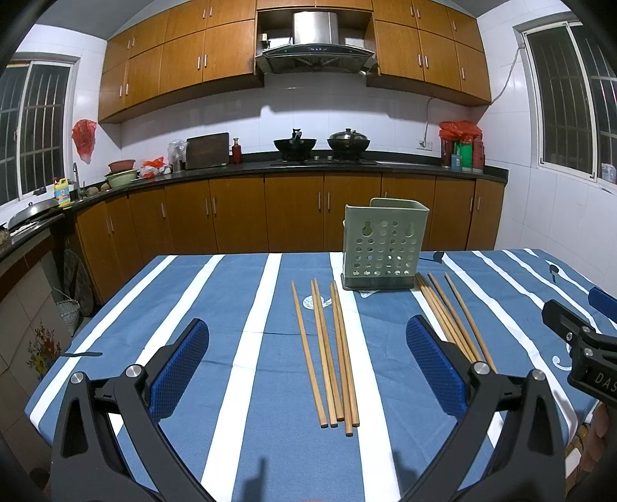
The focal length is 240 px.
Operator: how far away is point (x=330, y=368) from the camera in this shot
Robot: roughly 9.6 inches
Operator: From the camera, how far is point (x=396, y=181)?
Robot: roughly 57.7 inches
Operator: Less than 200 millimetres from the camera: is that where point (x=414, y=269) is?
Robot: no
